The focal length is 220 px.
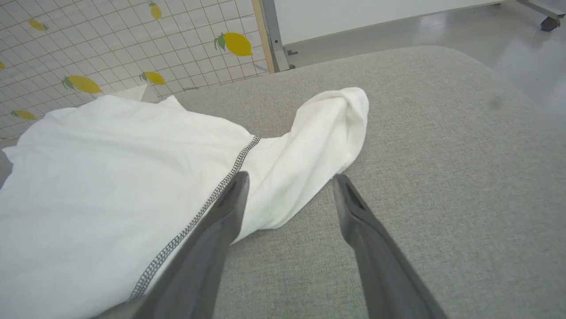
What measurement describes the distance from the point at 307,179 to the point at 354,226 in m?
0.10

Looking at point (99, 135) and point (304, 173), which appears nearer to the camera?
point (304, 173)

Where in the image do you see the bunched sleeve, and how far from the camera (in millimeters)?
(319, 146), 176 millimeters

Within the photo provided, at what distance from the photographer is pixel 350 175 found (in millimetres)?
202

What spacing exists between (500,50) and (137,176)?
1254 millimetres

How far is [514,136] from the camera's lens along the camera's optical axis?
213 mm

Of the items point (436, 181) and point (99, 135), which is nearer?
point (436, 181)

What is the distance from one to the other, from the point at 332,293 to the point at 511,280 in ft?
0.41

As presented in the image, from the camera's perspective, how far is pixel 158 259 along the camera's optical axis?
0.509ft

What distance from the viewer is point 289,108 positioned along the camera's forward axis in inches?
10.69

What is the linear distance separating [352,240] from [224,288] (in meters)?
0.12

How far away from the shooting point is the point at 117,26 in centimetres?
65.1

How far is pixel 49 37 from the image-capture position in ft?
2.10

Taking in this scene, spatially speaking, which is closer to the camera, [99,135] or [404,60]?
[99,135]

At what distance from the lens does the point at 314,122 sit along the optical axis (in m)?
0.18

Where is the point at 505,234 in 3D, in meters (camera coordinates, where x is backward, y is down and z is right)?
(-0.161, 0.058, 0.170)

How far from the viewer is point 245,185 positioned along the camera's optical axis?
0.10 meters

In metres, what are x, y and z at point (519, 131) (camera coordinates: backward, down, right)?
(-0.215, -0.029, 0.243)
